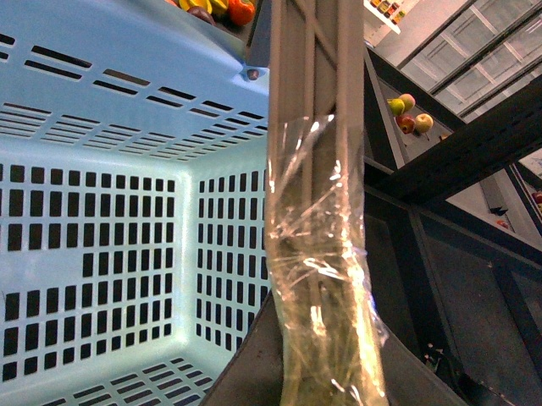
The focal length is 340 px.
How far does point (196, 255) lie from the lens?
1.136 ft

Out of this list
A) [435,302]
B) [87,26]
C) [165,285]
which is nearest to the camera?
[87,26]

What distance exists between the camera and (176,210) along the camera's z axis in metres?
0.36

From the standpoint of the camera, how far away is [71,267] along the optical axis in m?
0.29

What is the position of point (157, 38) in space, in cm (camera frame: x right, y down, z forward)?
(-4.5, -6.7, 13.3)

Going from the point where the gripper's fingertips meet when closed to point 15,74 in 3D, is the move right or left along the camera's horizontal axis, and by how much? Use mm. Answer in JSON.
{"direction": "left", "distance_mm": 125}

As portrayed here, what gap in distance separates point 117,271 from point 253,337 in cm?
28.0

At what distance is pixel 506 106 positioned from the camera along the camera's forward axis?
26.28 inches

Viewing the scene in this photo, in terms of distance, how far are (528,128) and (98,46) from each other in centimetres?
79.0

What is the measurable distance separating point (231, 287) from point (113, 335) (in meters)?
0.12

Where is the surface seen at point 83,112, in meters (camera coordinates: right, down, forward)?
(-0.111, -0.056, 0.199)

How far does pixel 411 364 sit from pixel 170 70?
148mm

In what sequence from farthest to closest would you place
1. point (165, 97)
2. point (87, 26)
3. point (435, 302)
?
point (435, 302) → point (165, 97) → point (87, 26)

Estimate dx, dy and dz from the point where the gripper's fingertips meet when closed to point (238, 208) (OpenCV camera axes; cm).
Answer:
(-4.1, -1.8, 21.6)

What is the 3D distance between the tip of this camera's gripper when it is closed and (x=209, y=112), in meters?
0.14

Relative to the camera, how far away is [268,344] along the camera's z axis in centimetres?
6.9

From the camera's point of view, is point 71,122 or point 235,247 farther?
point 235,247

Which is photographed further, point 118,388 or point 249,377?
point 118,388

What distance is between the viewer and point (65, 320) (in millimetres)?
280

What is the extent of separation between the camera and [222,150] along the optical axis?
306 mm

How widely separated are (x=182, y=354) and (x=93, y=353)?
3.10 inches

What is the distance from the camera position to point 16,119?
0.21 metres

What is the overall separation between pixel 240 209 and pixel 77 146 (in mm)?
146

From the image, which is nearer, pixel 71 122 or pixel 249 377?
pixel 249 377

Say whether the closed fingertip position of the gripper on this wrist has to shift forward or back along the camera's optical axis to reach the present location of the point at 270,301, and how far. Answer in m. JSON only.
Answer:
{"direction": "back", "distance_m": 0.024}

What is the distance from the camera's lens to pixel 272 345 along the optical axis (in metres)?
0.07

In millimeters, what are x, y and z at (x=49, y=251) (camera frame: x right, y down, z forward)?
(-182, 36, 275)
